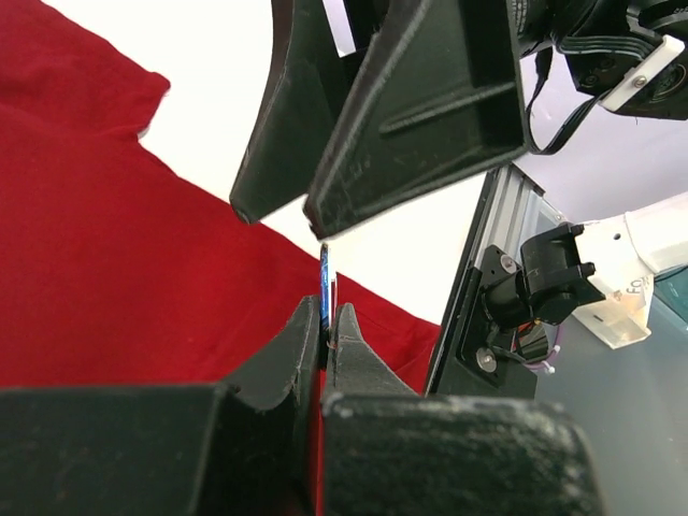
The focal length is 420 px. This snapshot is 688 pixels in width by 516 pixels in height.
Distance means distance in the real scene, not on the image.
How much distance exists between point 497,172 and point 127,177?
56.2 cm

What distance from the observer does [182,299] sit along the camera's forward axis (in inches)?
14.44

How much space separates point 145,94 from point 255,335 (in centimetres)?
28.1

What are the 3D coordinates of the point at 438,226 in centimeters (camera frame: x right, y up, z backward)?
(13.1, 5.0, -57.4)

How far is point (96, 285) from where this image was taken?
33.9 cm

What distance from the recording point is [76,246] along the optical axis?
1.132 ft

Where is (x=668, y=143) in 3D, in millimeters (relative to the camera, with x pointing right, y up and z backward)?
(478, 175, -611)

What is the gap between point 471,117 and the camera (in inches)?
5.25

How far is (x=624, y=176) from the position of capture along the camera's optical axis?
2.199 ft

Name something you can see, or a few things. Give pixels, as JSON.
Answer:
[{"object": "brooch", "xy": [325, 275]}]

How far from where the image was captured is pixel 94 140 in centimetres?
38.9

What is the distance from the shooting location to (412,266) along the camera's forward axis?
51.9 cm

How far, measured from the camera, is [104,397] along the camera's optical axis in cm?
3.3

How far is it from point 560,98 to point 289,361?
0.693 m

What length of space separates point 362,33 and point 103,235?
28.9 cm

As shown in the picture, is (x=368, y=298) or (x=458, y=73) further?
(x=368, y=298)

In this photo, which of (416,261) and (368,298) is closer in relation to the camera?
(368,298)
